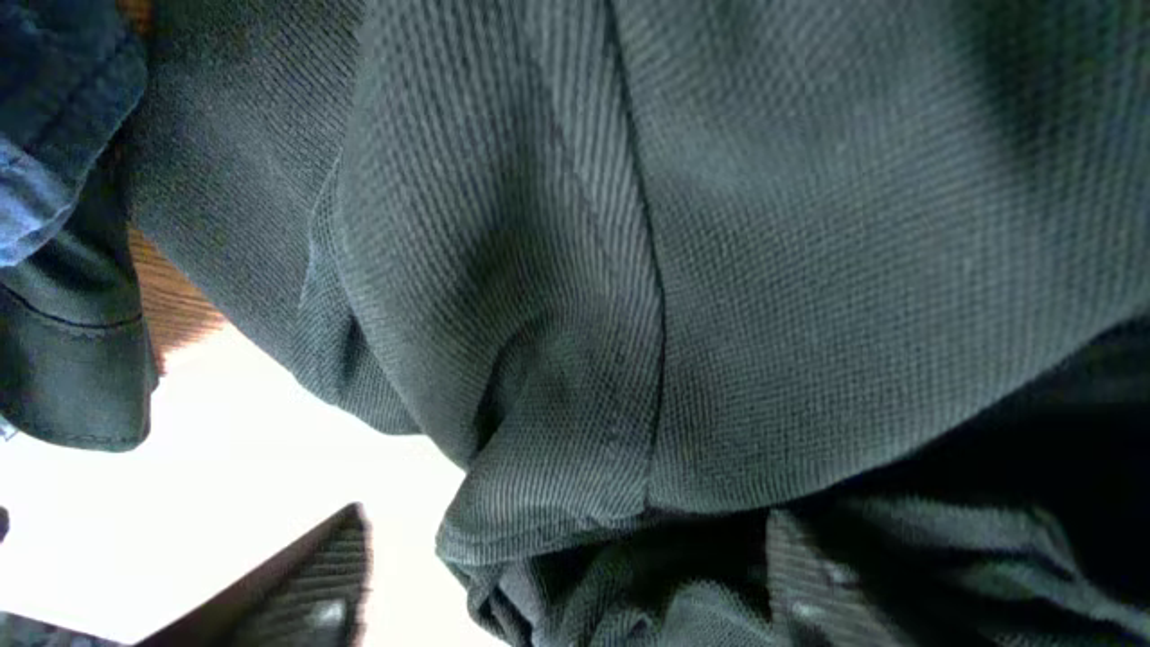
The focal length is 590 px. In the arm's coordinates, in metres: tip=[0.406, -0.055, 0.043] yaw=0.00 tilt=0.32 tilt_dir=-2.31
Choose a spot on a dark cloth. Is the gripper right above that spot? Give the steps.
Dark cloth: pixel (676, 248)
Spot straight below the gripper: (580, 493)
Error right in the picture ≈ 0.010 m
Error up in the picture ≈ 0.044 m
Picture right, in the arm's axes = (cos(yaw), sin(yaw)) = (cos(0.00), sin(0.00)) = (1.000, 0.000)
Picture up, in the arm's axes = (-sin(yaw), cos(yaw)) = (0.000, 1.000)
Move = error right · picture right + error up · picture up = 0.010 · (1.000, 0.000) + 0.044 · (0.000, 1.000) = (0.010, 0.044) m
Goal = tip + move = (0.406, -0.055) + (0.010, 0.044) = (0.416, -0.011) m
Length of the move = √(0.010² + 0.044²) = 0.045 m
Lined up (within 0.02 m)? 0.045 ≥ 0.02, so no
